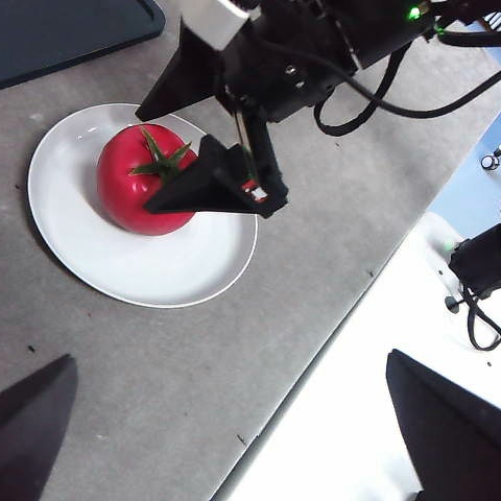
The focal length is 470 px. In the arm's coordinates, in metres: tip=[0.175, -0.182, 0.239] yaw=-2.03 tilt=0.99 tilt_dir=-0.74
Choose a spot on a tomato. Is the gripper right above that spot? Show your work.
Tomato: pixel (140, 150)
Where the gripper would land: (99, 480)
Gap right in the picture ~ -0.013 m, after correcting for the viewing angle (in raw pixels, the point is right of the landing spot)
Gap up in the picture ~ 0.205 m
Picture right, in the arm's axes = (cos(yaw), sin(yaw)) = (cos(-2.03), sin(-2.03)) = (-0.443, -0.896)
Picture up, in the arm's axes = (-sin(yaw), cos(yaw)) = (0.896, -0.443)
Move = gap right * picture right + gap up * picture up = -0.013 * (-0.443, -0.896) + 0.205 * (0.896, -0.443) = (0.189, -0.079) m
Target = tip + move = (0.175, -0.182) + (0.189, -0.079) = (0.364, -0.261) m
Length of the move = sqrt(0.189**2 + (-0.079)**2) = 0.205 m
Lined up (within 0.02 m)? 0.205 >= 0.02, so no
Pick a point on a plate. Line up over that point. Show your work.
Plate: pixel (180, 268)
Where the gripper would land: (99, 480)
Gap right in the picture ~ 0.039 m
Gap up in the picture ~ 0.154 m
Picture right, in the arm's axes = (cos(yaw), sin(yaw)) = (cos(-2.03), sin(-2.03)) = (-0.443, -0.896)
Picture up, in the arm's axes = (-sin(yaw), cos(yaw)) = (0.896, -0.443)
Move = gap right * picture right + gap up * picture up = 0.039 * (-0.443, -0.896) + 0.154 * (0.896, -0.443) = (0.121, -0.103) m
Target = tip + move = (0.175, -0.182) + (0.121, -0.103) = (0.296, -0.285) m
Length of the move = sqrt(0.121**2 + (-0.103)**2) = 0.159 m
Lined up already (within 0.02 m)? 0.159 >= 0.02, so no
